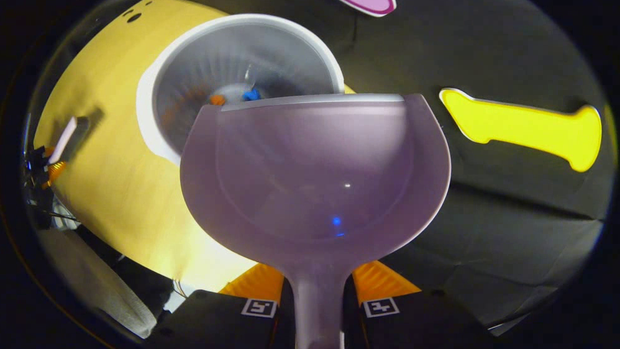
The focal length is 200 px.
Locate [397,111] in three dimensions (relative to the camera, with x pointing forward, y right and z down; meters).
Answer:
(0.159, 0.079, -0.064)

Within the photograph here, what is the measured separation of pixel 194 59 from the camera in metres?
0.185

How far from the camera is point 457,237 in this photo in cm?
49.8

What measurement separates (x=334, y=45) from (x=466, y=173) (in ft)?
1.639

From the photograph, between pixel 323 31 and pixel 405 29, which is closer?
pixel 405 29

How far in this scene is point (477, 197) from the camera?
1.453ft

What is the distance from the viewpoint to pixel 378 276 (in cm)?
10.0

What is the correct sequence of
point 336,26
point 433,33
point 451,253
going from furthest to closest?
point 451,253 → point 336,26 → point 433,33

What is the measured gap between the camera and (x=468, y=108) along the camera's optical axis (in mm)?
225

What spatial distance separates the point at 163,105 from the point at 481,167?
61.6cm

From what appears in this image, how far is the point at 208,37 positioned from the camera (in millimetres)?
164

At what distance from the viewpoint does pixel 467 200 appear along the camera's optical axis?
468 mm

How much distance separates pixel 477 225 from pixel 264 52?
749 millimetres

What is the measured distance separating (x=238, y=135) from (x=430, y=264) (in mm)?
767

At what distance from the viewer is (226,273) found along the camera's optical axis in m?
0.416

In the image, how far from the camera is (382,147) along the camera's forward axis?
16.7cm

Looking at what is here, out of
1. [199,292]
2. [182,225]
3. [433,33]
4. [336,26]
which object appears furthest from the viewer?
[182,225]

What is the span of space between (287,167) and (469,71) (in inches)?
10.59

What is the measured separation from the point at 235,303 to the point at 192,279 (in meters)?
0.491

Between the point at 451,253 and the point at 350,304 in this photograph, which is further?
the point at 451,253

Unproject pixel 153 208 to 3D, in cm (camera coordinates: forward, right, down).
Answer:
(35.7, -37.1, 9.7)

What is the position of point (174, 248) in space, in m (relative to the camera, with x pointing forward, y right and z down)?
(0.378, -0.336, 0.212)
